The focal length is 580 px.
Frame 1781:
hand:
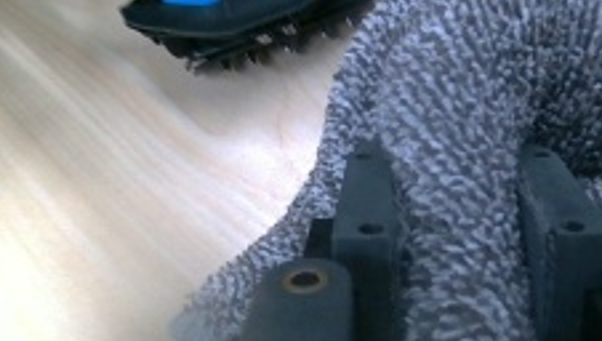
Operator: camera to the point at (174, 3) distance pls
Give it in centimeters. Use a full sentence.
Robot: Looking through the camera, the point at (174, 3) is about 15.4 centimetres away.
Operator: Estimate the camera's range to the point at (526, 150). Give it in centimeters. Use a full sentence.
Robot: Measured from the camera, the point at (526, 150) is 9.0 centimetres away.
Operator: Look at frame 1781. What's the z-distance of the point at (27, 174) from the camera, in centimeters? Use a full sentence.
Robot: The camera sees the point at (27, 174) at a depth of 18.4 centimetres.
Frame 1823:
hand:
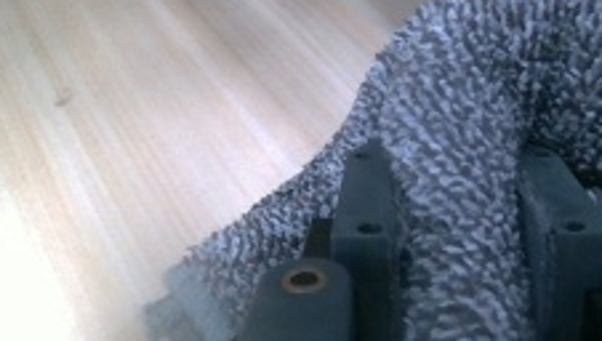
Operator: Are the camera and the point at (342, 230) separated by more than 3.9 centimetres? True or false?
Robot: true
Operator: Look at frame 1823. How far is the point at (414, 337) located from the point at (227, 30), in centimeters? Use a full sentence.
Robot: The vector from the point at (414, 337) to the point at (227, 30) has a length of 11.7 centimetres.
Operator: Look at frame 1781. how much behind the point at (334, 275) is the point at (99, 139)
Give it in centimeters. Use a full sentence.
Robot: Subtracting the depth of the point at (334, 275) from that of the point at (99, 139) gives 11.1 centimetres.
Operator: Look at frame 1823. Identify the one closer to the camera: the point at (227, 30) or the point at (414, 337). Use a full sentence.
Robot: Between the point at (414, 337) and the point at (227, 30), the nearer to the camera turns out to be the point at (414, 337).
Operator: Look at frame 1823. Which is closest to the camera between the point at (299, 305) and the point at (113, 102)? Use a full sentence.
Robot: In the comparison between the point at (299, 305) and the point at (113, 102), the closer to the camera is the point at (299, 305).
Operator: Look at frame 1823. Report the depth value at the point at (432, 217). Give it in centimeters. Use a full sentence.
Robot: In camera coordinates, the point at (432, 217) has a depth of 8.1 centimetres.
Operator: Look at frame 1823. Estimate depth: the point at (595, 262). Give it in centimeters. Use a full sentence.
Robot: The point at (595, 262) has a depth from the camera of 6.7 centimetres.
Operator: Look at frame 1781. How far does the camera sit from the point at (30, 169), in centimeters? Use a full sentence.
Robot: The estimated depth of the point at (30, 169) from the camera is 18.5 centimetres.
